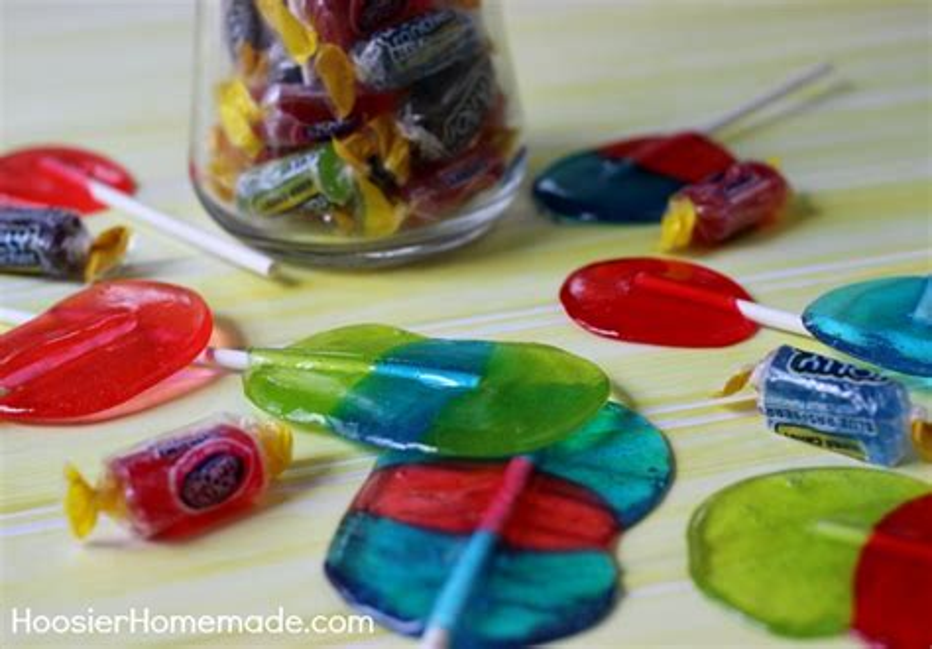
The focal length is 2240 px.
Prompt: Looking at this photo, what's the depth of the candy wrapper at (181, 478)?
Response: 417 mm

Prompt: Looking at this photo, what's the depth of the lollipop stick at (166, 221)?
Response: 538 mm

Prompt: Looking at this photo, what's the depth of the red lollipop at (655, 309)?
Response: 488 mm

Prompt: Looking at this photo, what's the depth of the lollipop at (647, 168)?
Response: 556 mm

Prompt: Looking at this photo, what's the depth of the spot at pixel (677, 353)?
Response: 474 mm

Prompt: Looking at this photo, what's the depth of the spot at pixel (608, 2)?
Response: 700 mm

